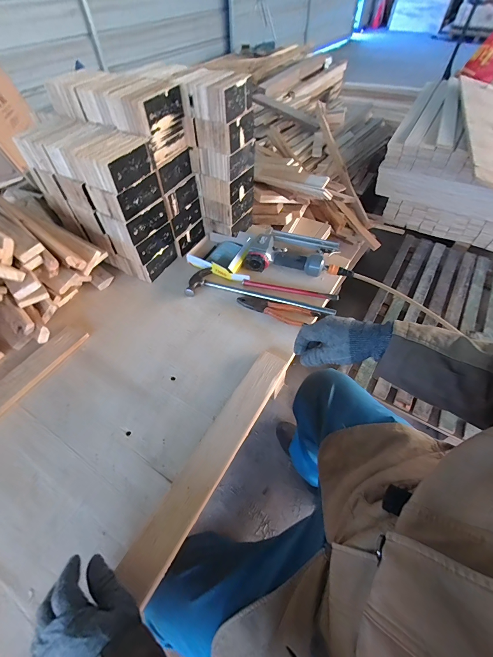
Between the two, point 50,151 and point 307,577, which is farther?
point 50,151

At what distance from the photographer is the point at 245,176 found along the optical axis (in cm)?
74.5

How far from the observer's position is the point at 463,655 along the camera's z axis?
17.5 cm

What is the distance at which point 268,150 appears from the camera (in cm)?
165.1

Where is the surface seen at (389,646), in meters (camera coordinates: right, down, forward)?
(0.097, 0.214, 0.196)

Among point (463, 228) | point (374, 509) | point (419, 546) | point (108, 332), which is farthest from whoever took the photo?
point (463, 228)

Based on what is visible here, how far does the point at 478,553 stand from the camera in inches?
8.63

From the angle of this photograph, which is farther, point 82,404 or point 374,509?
point 82,404

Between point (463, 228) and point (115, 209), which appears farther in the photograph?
point (463, 228)

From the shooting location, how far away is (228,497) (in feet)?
3.17

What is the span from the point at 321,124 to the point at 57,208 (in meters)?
1.62

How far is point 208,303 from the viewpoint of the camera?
70.0cm

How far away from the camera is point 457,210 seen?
1.53 meters

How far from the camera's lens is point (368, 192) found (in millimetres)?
1881

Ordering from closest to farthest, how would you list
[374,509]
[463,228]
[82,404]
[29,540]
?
[374,509] → [29,540] → [82,404] → [463,228]

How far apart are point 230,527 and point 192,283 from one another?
76.7cm

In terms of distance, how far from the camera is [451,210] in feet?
5.05

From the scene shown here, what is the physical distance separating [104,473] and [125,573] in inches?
5.87

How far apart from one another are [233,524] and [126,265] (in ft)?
2.78

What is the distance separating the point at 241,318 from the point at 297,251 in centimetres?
26.8

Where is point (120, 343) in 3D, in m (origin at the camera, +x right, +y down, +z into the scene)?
(-0.279, 0.033, 0.644)

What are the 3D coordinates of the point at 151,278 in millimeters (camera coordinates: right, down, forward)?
(-242, -128, 742)

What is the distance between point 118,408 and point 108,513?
0.572 feet
